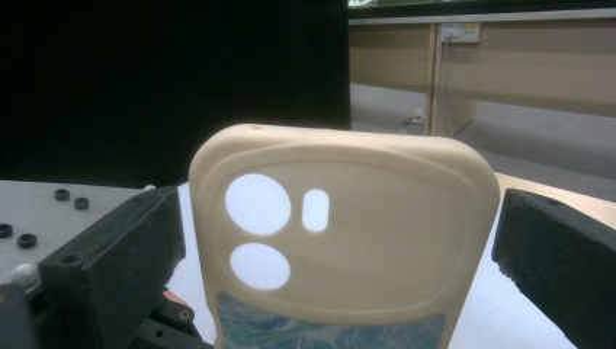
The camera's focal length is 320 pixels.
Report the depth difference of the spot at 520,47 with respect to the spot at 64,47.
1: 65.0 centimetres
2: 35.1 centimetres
1: 65.0 centimetres
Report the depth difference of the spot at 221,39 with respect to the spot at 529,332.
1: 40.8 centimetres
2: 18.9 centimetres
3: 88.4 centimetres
3: 88.4 centimetres
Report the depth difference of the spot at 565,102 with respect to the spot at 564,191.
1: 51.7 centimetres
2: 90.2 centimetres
2: 90.2 centimetres
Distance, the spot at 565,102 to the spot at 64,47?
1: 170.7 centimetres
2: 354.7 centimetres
1: 170.7 centimetres
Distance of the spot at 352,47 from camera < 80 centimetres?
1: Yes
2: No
2: No
